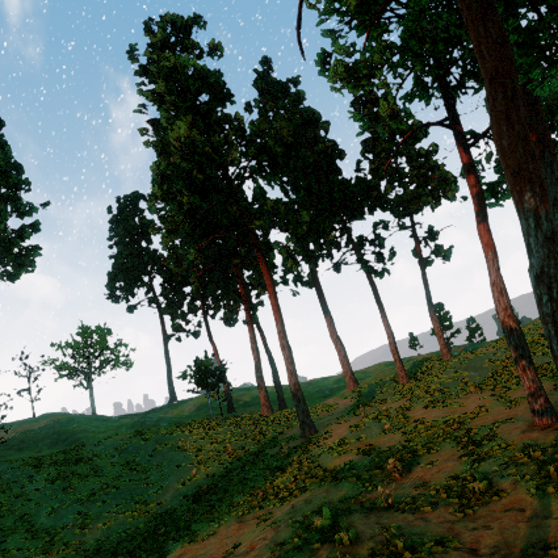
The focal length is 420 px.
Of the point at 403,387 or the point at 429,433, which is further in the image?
the point at 403,387

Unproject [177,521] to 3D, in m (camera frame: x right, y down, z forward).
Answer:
(-4.80, 11.77, 20.02)

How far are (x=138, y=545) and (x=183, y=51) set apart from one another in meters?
32.5

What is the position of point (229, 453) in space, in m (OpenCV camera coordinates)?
(-3.16, 11.48, 27.15)

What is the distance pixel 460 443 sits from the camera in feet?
50.8

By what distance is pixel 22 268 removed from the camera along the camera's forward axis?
4344 cm

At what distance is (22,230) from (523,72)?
45.6 metres

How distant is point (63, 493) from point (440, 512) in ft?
76.7

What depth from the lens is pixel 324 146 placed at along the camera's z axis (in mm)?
35993

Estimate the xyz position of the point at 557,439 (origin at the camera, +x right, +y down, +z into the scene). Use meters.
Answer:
(8.28, 4.75, 11.13)

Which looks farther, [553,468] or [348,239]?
[348,239]

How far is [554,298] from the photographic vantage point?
503 centimetres

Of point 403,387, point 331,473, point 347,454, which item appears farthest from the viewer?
point 403,387

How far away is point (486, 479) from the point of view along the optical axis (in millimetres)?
11423

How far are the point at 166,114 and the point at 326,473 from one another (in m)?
23.2

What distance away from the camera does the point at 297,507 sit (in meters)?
14.6

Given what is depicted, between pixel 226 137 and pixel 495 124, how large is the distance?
883 inches

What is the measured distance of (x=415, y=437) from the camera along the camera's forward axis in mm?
17966

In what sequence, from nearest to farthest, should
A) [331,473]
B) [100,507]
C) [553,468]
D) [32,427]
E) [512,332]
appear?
[553,468], [512,332], [331,473], [100,507], [32,427]

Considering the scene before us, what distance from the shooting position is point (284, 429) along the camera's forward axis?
100 ft

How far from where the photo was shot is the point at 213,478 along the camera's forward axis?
24843 mm

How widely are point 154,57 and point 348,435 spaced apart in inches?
1032

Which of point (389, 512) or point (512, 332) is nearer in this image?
point (389, 512)
